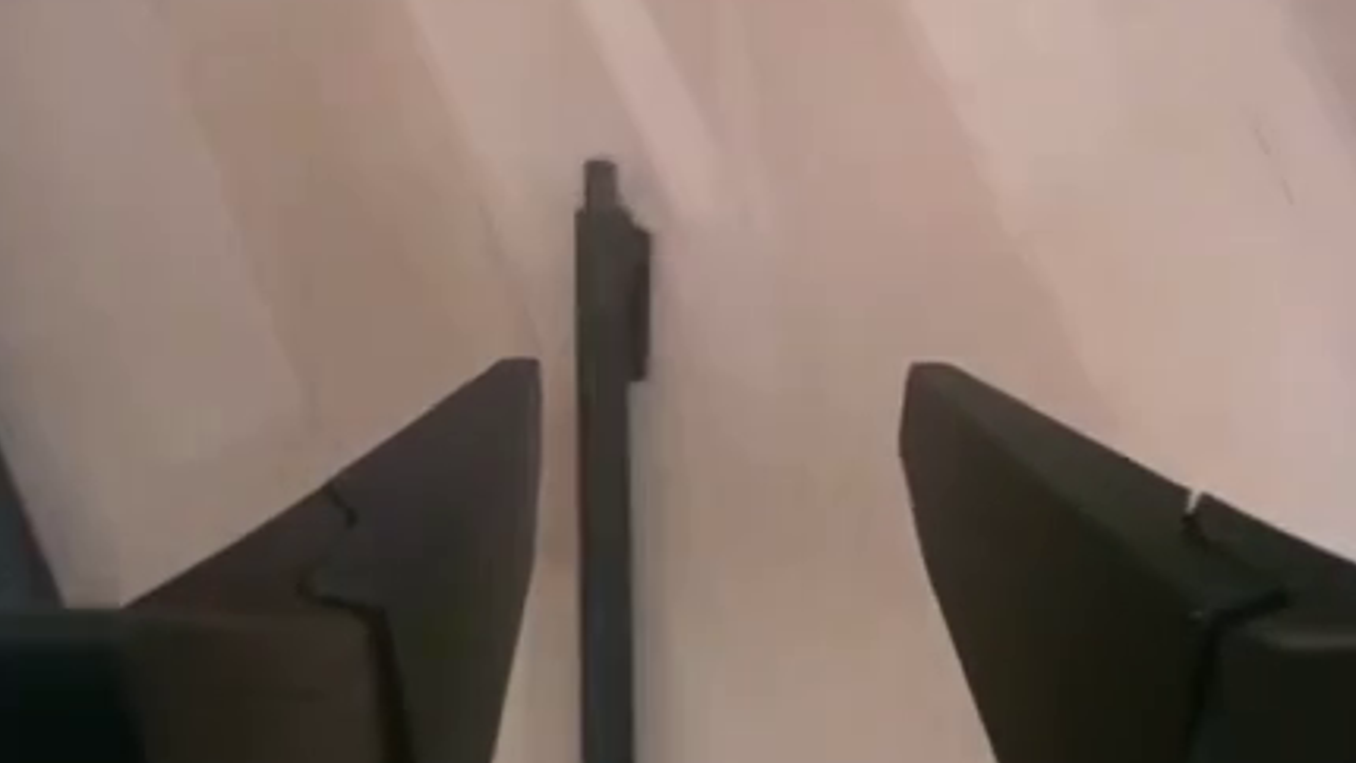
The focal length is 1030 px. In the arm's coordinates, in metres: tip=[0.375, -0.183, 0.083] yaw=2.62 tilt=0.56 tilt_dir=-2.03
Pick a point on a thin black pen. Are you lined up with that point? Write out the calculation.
Thin black pen: at (613, 458)
Spot straight below the gripper: (693, 451)
Offset right in the picture ≈ -0.016 m
Offset up in the picture ≈ -0.001 m
Picture right, in the arm's axes = (cos(yaw), sin(yaw)) = (cos(2.62), sin(2.62)) = (-0.867, 0.498)
Picture up, in the arm's axes = (-sin(yaw), cos(yaw)) = (-0.498, -0.867)
Move = offset right · picture right + offset up · picture up = -0.016 · (-0.867, 0.498) + (-0.001) · (-0.498, -0.867) = (0.014, -0.007) m
New position = tip + move = (0.375, -0.183) + (0.014, -0.007) = (0.389, -0.190) m
Distance to move = √(0.014² + (-0.007)²) = 0.016 m
Lined up (within 0.02 m)? 0.016 < 0.02, so yes
